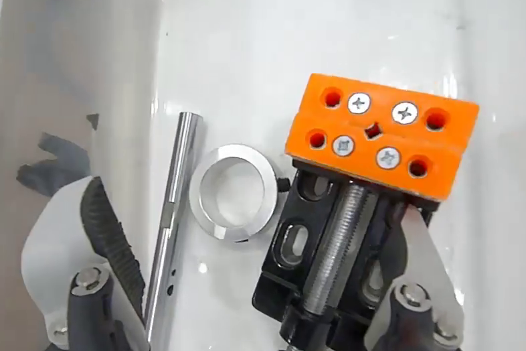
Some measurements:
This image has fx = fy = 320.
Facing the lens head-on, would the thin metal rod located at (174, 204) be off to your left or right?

right

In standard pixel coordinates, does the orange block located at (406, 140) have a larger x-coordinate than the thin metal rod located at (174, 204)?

yes

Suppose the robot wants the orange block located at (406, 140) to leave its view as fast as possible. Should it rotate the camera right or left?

left

